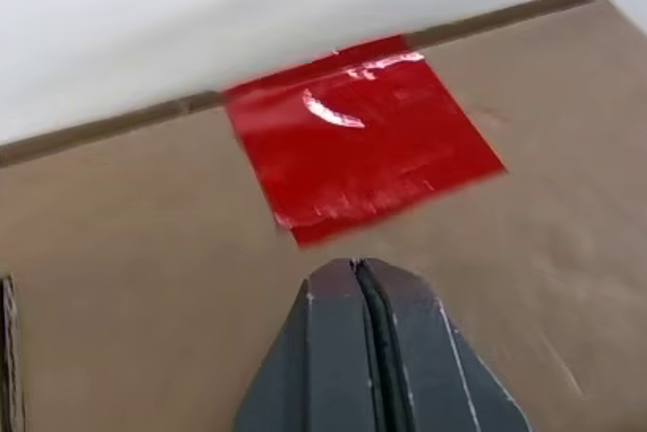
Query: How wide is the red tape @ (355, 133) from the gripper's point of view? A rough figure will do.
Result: About 2 in
